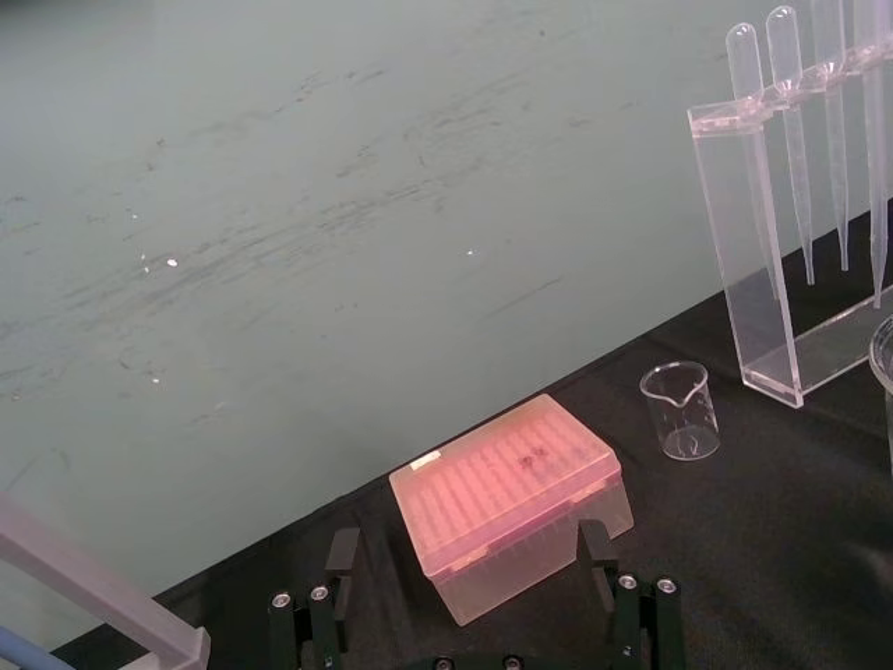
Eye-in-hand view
(1) please estimate depth for the pink tip box located at (509, 504)
Give it in centimeters. Round it.
Solution: about 29 cm
(2) Would a 30 cm slot accommodate the pink tip box located at (509, 504) widthwise? (Y/N)
Solution: Y
